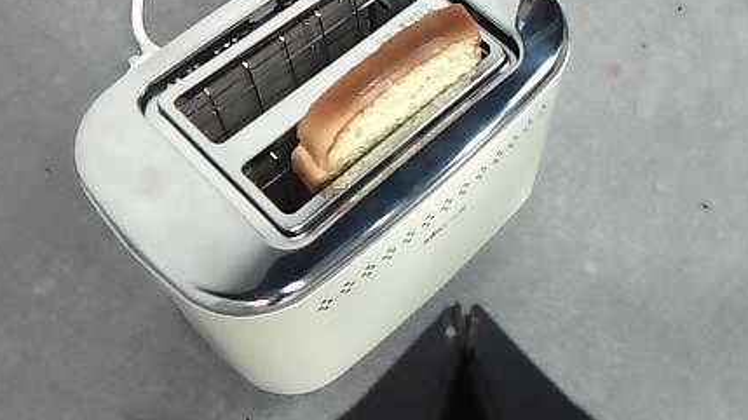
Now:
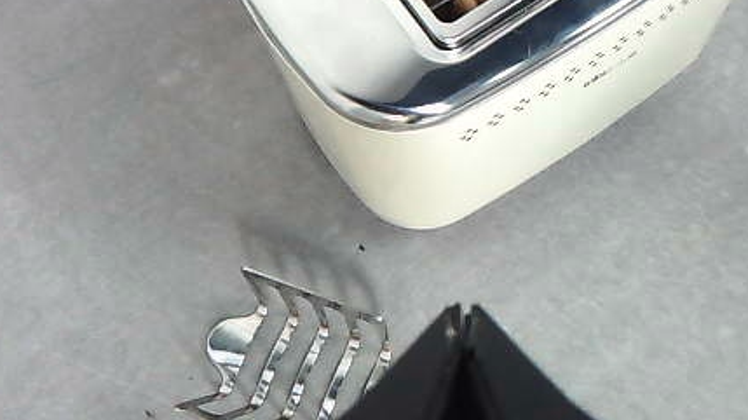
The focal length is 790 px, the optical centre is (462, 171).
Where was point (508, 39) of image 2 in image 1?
[345, 219]
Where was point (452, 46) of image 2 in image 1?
[297, 232]
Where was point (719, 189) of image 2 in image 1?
[568, 307]
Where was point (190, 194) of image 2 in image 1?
[74, 397]
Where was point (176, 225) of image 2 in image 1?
out of view
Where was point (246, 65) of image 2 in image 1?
[119, 262]
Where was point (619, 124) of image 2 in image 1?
[474, 263]
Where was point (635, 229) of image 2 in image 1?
hidden
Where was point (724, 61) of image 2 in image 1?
[555, 194]
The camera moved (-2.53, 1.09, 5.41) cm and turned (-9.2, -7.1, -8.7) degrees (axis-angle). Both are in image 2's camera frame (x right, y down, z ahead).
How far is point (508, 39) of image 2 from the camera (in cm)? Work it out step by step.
Match in image 1: (345, 219)
Lens distortion: small
Without the rotation = (345, 219) rotated by (9.2, 7.1, 8.7) degrees = (447, 82)
Shift in x = 447 − 508 = -61 px
Pixels from centre = 447 − 462 = -15 px
Depth = (focal length × move right − pixels from centre × move ahead) ÷ shift = (790 × (-2.53) − (-15) × 5.41) ÷ (-61) = (-1998.7 − (-81.15)) ÷ (-61) = -1917.55 ÷ (-61) = 31.4 cm
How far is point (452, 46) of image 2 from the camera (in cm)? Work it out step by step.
Match in image 1: (297, 232)
Lens distortion: small
Without the rotation = (297, 232) rotated by (9.2, 7.1, 8.7) degrees = (399, 87)
Shift in x = 399 − 452 = -53 px
Pixels from centre = 399 − 462 = -63 px
Depth = (focal length × move right − pixels from centre × move ahead) ÷ shift = (790 × (-2.53) − (-63) × 5.41) ÷ (-53) = (-1998.7 − (-340.83)) ÷ (-53) = -1657.87 ÷ (-53) = 31.3 cm
